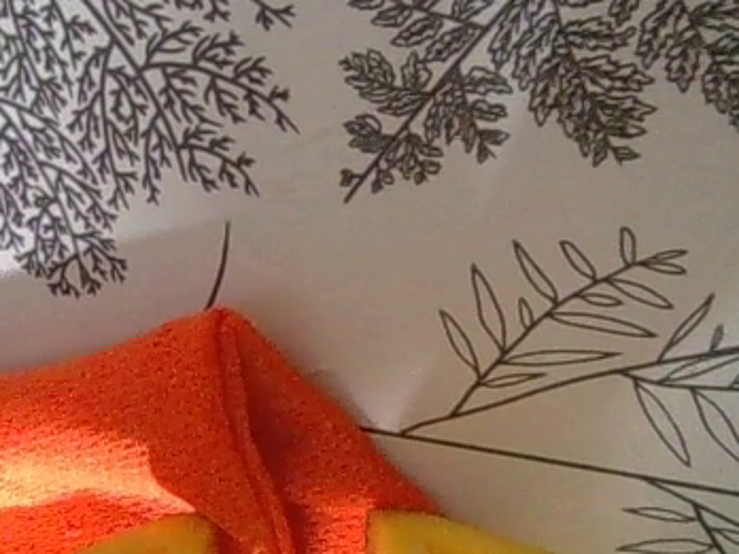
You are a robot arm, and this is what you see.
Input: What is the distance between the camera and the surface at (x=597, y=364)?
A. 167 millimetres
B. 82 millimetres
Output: B.
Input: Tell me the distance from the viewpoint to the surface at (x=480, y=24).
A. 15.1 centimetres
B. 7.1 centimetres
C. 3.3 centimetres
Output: B.
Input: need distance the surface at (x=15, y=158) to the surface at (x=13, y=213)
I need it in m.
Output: 0.007 metres
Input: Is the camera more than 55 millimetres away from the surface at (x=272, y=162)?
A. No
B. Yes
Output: B.
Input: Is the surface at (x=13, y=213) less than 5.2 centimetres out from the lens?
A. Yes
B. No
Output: B.
